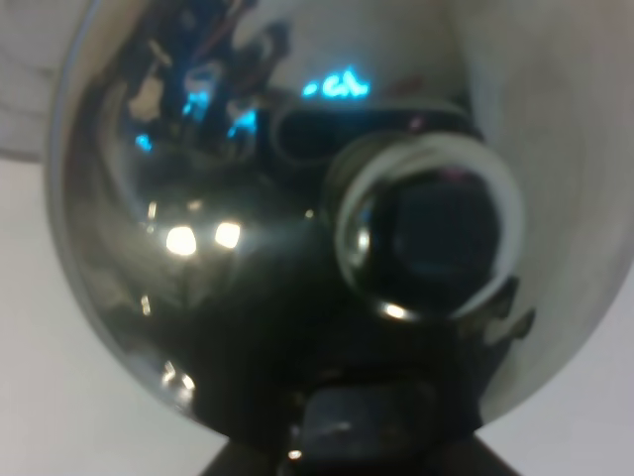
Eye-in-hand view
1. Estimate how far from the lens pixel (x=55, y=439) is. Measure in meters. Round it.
0.28
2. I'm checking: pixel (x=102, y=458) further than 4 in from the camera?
Yes.
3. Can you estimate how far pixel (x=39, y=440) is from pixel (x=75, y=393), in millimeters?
27
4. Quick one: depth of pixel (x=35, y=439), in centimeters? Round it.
28
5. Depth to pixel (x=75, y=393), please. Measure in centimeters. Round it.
28
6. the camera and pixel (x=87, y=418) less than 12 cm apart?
No.
